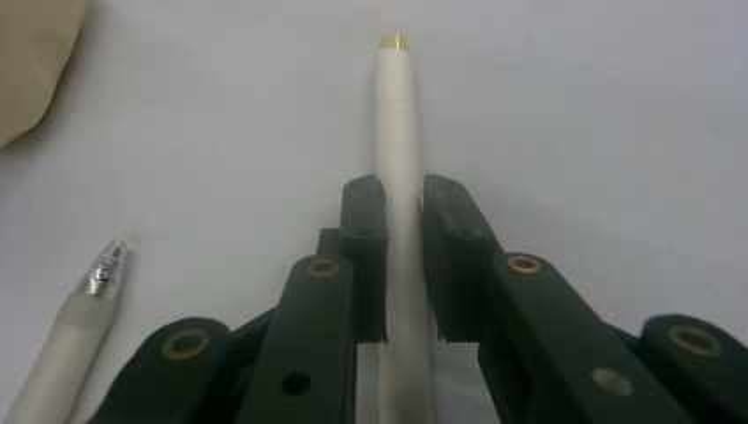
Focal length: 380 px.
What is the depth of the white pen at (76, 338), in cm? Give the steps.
Real span ≈ 1.2 cm
Edges: (53, 327), (97, 349)
Apparent span = √((97 - 53)² + (349 - 327)²) = 49 px
Distance = focal length × real span / apparent span = 380 × 1.2 / 49 = 9.3 cm
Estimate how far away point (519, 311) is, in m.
0.062
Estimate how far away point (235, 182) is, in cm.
11.9
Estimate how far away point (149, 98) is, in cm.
13.2
